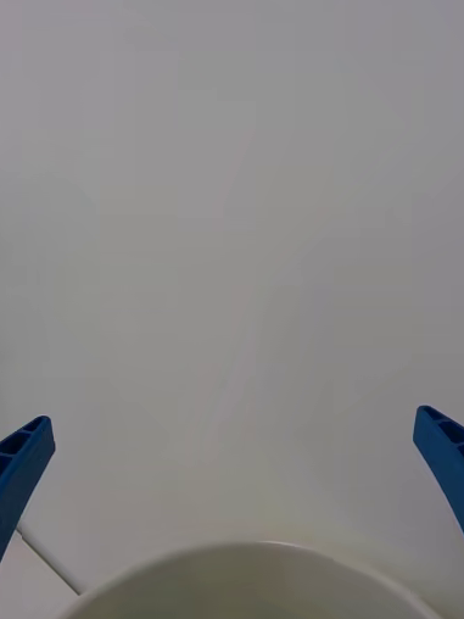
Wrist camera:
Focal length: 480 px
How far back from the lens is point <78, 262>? Somewhere near 35.6 cm.
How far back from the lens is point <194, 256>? Somewhere near 27.7 cm.
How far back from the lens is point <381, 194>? Somewhere near 19.7 cm.
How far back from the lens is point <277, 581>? Somewhere near 26.1 cm.
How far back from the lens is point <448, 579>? Somewhere near 21.3 cm.
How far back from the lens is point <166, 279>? Somewhere near 29.6 cm.
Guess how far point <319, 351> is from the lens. Its depth is about 22.8 cm.
